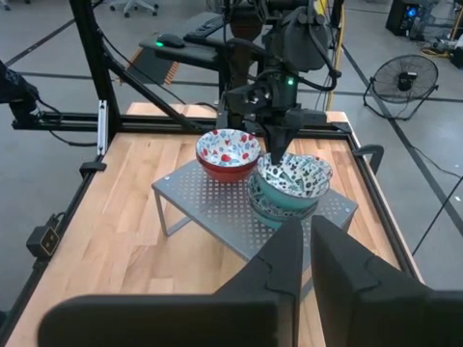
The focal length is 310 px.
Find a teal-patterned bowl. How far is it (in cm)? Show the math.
Position in the image: (294, 181)
Edge pixels: (256, 178), (329, 185)
Apparent size = sqrt((329 - 256)**2 + (185 - 178)**2) = 73 px
Physical size ~ 11.6 cm
Distance = focal length * physical size / apparent size = 310 * 11.6 / 73 = 49.3 cm
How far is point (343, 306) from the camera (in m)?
0.071
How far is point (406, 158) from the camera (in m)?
2.419
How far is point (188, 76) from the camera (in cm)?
300.7
